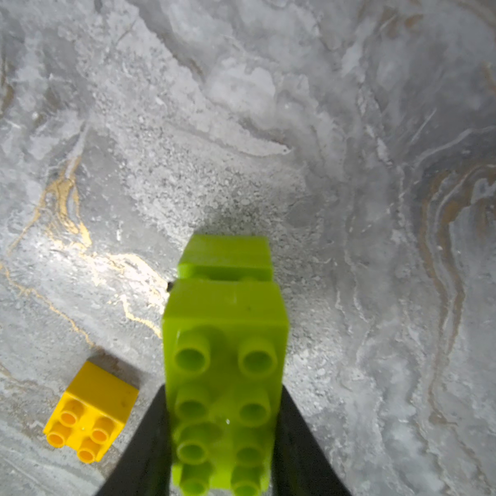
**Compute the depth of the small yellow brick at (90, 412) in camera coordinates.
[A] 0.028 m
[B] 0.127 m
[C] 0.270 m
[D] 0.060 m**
[B] 0.127 m

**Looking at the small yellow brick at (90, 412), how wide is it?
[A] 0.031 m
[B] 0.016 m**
[A] 0.031 m

